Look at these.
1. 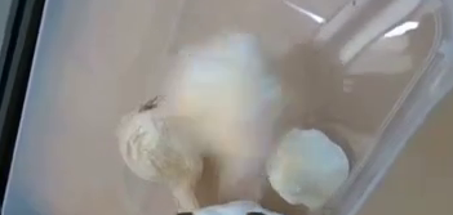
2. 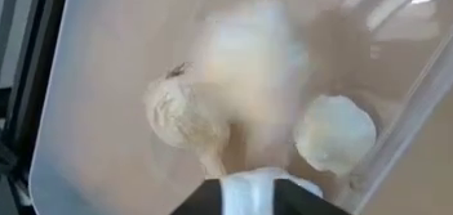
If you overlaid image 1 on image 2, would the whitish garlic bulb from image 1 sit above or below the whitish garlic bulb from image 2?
below

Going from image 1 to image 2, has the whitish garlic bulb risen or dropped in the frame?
risen

